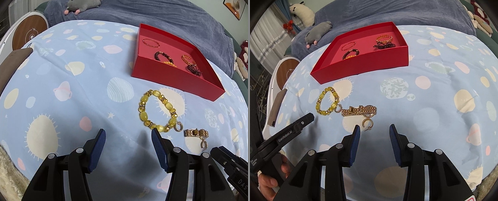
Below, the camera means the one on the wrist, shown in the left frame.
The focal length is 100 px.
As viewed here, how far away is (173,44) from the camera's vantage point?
0.32 metres

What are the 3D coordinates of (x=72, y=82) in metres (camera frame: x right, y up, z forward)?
(-0.087, 0.031, 0.158)

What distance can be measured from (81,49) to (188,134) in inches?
11.42

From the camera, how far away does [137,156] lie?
116mm

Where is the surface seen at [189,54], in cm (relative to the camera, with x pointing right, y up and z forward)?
(26.7, 19.2, 33.1)

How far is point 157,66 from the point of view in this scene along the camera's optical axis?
16.1cm

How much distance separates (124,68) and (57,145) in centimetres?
17.7

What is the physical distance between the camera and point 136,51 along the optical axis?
17.6cm

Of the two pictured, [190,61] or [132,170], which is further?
[190,61]

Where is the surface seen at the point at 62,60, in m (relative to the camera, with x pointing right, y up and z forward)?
(-0.138, 0.089, 0.186)

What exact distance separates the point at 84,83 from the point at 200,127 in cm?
22.8

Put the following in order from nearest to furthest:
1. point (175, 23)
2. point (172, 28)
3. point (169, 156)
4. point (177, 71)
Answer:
point (169, 156), point (177, 71), point (172, 28), point (175, 23)

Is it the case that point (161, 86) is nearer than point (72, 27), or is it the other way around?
point (161, 86)

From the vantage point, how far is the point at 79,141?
0.374ft

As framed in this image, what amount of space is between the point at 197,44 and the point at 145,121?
1035 mm

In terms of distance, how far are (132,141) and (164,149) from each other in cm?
5.5

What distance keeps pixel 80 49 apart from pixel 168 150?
0.26 meters

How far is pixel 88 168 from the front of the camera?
0.200ft

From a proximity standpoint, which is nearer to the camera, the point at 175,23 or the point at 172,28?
the point at 172,28

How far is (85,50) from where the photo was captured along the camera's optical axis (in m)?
0.21

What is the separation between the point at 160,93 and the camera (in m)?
0.17

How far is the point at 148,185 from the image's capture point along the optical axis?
0.10 metres

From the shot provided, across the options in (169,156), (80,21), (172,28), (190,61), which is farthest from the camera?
(172,28)
